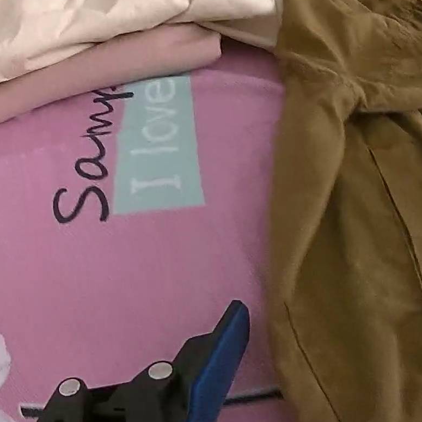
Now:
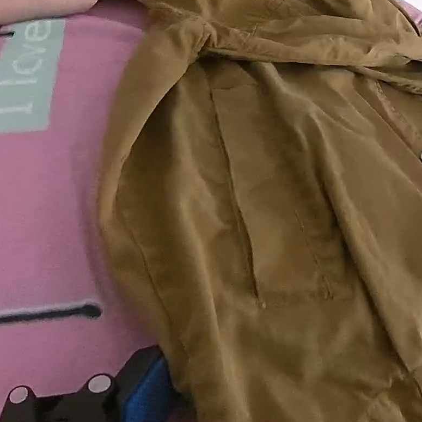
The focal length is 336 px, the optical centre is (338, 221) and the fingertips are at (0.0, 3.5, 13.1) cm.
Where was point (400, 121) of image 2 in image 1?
out of view
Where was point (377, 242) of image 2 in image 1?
out of view
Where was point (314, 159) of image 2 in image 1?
out of view
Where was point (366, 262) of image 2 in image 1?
out of view
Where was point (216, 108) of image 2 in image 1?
[382, 173]
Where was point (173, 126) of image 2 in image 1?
[343, 208]
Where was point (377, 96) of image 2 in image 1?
out of view
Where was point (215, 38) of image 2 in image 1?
[365, 99]
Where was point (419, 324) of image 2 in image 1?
out of view
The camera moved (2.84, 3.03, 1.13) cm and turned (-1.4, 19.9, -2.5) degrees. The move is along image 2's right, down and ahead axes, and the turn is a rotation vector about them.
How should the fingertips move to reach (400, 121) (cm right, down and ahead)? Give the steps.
In image 1: out of view, so can't triangulate
Depth ≈ 28.0 cm
Right of the camera ≈ 5.4 cm
Down from the camera ≈ -8.7 cm
From the fingertips = (right, down, depth) − fingertips = (5.4, -8.7, 28.0) − (0.0, 3.5, 13.1) = (5.4, -12.2, 14.9) cm
Would the fingertips close on that exact spot? no
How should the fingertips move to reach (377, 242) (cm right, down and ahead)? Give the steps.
In image 1: out of view, so can't triangulate
Depth ≈ 16.6 cm
Right of the camera = (x − centre x) × depth / focal length = (377 − 338) × 16.6 / 336 = 1.9 cm
Down from the camera = (y − centre y) × depth / focal length = (242 − 221) × 16.6 / 336 = 1.0 cm
From the fingertips = (right, down, depth) − fingertips = (1.9, 1.0, 16.6) − (0.0, 3.5, 13.1) = (1.9, -2.5, 3.5) cm
Would the fingertips close on that exact spot? no
